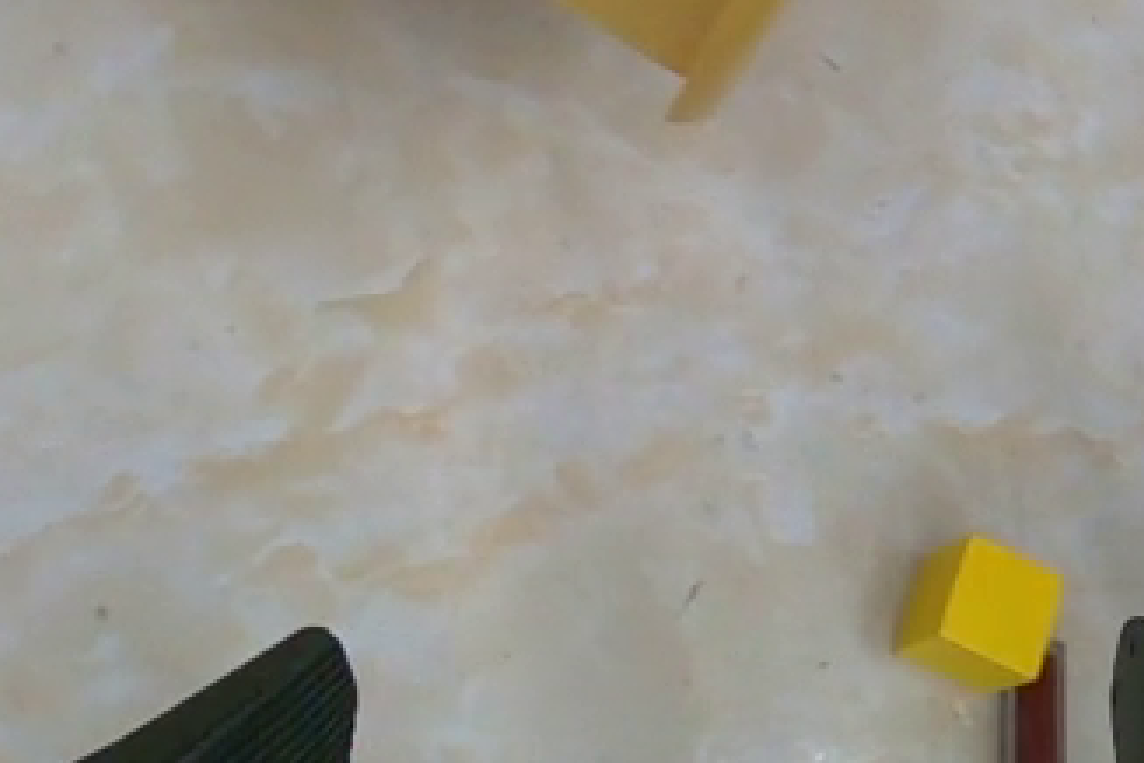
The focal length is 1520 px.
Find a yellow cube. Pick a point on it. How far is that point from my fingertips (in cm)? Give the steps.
Where the fingertips would meet: at (731, 659), depth: about 14.9 cm
Yellow cube: at (981, 617), depth: about 32.9 cm
Ahead = object depth - fingertip depth = 32.9 - 14.9 = 18.0 cm
Right of the fingertips: about 5.4 cm
Down from the fingertips: about 1.4 cm
Distance = sqrt(ahead^2 + right^2 + down^2) = sqrt(18.0^2 + 5.4^2 + 1.4^2) = 18.8 cm
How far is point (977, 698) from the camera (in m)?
0.352
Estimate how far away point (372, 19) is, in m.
0.350
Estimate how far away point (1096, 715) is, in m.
0.360
